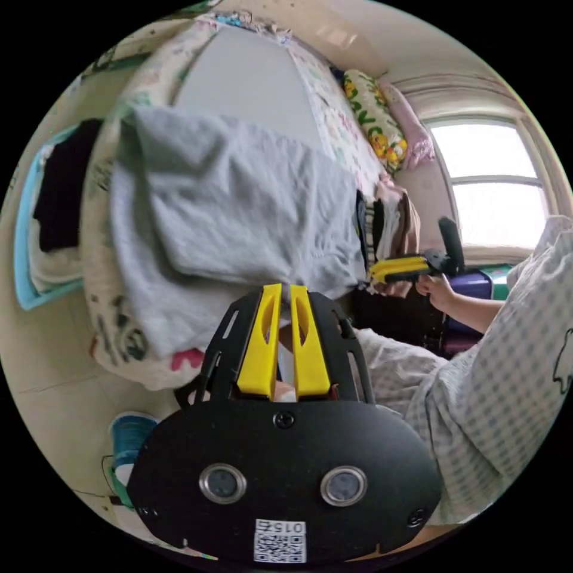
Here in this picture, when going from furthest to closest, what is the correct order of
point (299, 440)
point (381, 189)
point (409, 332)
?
point (409, 332), point (381, 189), point (299, 440)

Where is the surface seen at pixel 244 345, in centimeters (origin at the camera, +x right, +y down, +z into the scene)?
(-2.0, 2.6, 7.5)

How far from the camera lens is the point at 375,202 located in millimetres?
578

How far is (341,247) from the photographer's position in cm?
41.4

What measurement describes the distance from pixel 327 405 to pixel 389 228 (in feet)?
2.343

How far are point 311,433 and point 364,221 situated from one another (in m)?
0.722

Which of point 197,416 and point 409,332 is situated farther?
point 409,332

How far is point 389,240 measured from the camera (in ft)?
1.909

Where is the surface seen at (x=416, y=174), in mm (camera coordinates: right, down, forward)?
(1302, -1169, 1131)

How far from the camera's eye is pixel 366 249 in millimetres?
618

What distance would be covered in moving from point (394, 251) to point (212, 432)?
736 mm

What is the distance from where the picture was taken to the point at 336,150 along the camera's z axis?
20.95 inches

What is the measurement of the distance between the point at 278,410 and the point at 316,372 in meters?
0.024

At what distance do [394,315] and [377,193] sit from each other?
0.958 m

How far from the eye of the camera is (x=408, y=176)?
1.192 m

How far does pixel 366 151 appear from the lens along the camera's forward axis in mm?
816

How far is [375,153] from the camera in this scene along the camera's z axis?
0.986m

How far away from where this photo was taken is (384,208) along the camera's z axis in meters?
0.568

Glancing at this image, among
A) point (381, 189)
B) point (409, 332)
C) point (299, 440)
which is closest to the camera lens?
point (299, 440)

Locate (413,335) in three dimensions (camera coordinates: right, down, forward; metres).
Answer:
(1.041, 0.360, 1.130)

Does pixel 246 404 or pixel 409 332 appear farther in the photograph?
pixel 409 332

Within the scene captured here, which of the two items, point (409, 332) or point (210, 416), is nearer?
point (210, 416)

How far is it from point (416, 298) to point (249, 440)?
144.0 cm
